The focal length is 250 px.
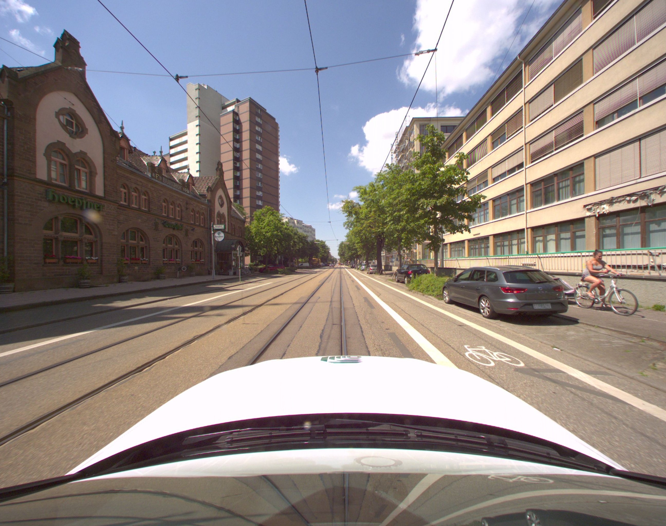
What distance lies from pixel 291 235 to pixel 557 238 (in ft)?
107

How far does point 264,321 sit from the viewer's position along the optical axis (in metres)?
6.63

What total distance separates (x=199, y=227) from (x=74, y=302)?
701 inches

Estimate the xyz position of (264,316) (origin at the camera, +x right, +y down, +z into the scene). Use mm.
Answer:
(-2139, 1579, 7303)

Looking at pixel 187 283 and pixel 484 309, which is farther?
pixel 187 283

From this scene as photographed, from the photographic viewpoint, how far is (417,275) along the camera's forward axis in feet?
45.5

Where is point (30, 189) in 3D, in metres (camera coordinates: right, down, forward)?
(-14.51, -3.38, 11.78)

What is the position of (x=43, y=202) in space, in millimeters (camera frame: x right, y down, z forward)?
(-14490, -2891, 12289)

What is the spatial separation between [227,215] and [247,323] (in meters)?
29.8

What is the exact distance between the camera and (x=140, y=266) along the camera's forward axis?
18.7 metres

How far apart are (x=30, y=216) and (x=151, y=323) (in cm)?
1153

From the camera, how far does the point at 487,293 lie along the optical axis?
689 centimetres

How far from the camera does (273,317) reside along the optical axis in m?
6.97

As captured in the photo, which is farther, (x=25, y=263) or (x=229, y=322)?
(x=25, y=263)

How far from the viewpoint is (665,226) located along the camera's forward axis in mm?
14240

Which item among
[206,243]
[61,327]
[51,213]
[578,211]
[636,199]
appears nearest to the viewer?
[61,327]

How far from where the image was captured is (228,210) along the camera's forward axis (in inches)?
1286

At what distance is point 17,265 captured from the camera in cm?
1126

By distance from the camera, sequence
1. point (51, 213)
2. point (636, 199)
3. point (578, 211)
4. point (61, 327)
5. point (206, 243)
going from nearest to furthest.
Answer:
point (61, 327), point (51, 213), point (636, 199), point (578, 211), point (206, 243)

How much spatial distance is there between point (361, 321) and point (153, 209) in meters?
21.3

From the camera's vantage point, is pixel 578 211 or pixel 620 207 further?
pixel 578 211

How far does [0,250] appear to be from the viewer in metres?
11.0

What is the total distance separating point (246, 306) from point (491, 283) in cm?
792
